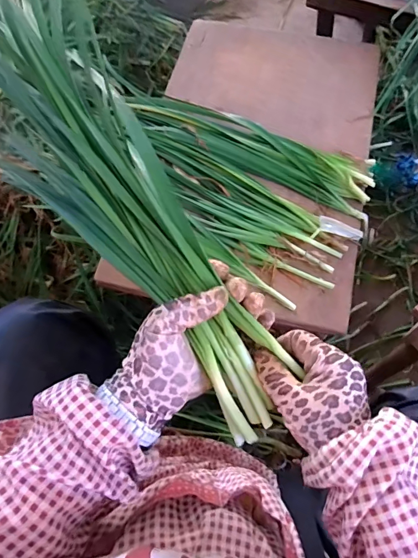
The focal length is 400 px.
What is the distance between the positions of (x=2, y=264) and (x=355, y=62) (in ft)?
2.439

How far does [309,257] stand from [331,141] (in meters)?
0.219

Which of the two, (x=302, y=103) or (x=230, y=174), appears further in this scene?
(x=302, y=103)

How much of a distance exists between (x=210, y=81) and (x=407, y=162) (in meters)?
0.578

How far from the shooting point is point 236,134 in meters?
0.606

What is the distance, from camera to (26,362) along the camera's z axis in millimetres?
422

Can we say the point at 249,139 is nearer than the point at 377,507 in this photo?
No

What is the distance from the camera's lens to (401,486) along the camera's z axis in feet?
0.849

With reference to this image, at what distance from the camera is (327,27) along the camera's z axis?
0.841 metres

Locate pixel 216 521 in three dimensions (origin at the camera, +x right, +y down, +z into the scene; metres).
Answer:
(0.007, 0.208, 0.326)

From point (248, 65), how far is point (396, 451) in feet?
2.164

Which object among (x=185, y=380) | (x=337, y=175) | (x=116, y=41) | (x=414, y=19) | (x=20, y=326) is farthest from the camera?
(x=116, y=41)

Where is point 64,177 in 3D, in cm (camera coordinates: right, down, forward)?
(-12.7, -8.9, 37.4)

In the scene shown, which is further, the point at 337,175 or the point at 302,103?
the point at 302,103

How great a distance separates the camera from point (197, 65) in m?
0.712

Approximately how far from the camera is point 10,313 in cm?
44.8

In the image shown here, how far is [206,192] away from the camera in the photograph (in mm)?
594

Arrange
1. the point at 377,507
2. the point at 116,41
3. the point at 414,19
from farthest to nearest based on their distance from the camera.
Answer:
the point at 116,41 → the point at 414,19 → the point at 377,507

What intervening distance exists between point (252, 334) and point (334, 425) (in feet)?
0.300

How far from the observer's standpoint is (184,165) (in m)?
0.614

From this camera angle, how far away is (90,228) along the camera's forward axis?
366 millimetres

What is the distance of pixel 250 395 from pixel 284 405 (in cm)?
3.5

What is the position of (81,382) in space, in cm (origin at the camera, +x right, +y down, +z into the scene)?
(-9.5, 8.0, 30.8)
